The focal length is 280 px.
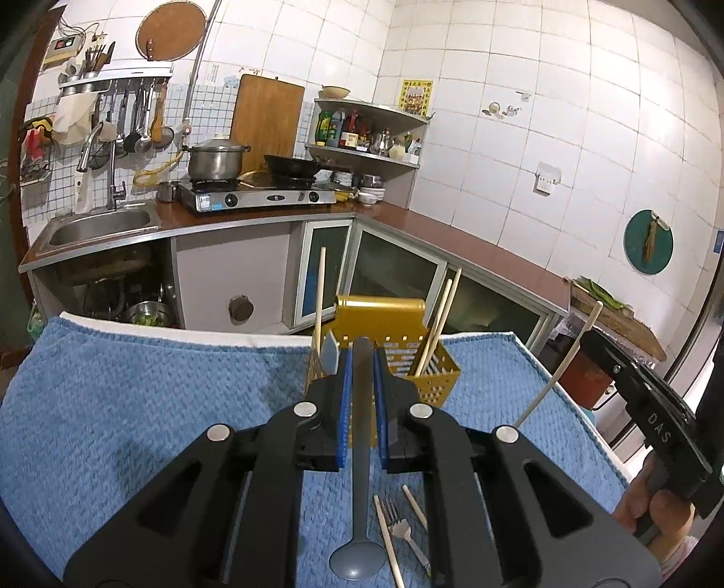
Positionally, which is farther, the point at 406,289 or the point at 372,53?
the point at 372,53

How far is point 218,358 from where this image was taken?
377 mm

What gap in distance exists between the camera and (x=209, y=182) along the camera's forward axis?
1.029 m

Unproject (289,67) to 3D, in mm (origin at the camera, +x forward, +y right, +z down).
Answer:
(1237, -429, -1311)

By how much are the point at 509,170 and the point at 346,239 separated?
3.377 ft

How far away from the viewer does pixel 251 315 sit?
1304 mm

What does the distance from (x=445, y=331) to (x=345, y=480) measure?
1.090 m

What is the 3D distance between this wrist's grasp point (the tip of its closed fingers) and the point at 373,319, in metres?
0.179

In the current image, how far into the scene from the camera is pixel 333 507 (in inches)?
8.95

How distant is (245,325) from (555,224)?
68.12 inches

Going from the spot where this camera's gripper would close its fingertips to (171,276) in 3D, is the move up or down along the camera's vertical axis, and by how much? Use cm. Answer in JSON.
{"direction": "up", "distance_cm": 7.9}

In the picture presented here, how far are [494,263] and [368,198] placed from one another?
2.900 ft

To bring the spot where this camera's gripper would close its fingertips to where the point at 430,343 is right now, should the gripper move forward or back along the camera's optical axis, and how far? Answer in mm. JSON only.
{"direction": "forward", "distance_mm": 204}

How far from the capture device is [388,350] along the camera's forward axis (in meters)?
0.338

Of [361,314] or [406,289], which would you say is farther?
[406,289]

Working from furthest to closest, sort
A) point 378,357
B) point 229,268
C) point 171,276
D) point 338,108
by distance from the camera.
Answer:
1. point 338,108
2. point 229,268
3. point 171,276
4. point 378,357

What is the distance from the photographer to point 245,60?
40.57 inches

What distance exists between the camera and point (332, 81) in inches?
58.92

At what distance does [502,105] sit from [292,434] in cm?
184.1

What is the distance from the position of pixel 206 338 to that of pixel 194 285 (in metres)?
0.704

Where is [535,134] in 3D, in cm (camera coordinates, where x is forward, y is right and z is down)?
(117.5, 98.3, -86.8)

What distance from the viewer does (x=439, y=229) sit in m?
1.490

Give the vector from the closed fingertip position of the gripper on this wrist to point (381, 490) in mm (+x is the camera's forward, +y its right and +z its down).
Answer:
(126, 23, 193)

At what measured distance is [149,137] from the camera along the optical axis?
2.733 feet

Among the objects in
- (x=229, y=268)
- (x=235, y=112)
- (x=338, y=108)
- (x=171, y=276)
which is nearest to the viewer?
(x=171, y=276)

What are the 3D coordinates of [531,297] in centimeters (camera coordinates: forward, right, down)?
(92.4, 64.2, 3.5)
